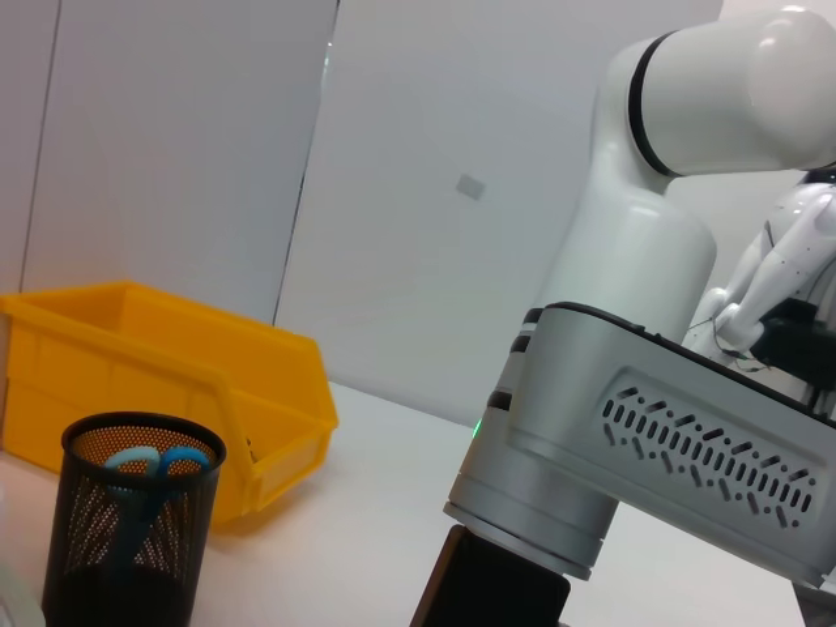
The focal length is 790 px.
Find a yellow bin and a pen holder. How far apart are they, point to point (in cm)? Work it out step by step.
Yellow bin: pixel (114, 346), depth ≈ 53.4 cm
Pen holder: pixel (128, 525), depth ≈ 39.7 cm
Offset across the image ≈ 10.2 cm
Depth offset = 53.4 - 39.7 = 13.7 cm
Distance = sqrt(offset across the image^2 + depth offset^2) = sqrt(10.2^2 + 13.7^2) = 17.1 cm
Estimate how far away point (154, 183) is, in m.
0.683
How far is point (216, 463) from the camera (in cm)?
41.7
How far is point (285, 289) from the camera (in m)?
0.957
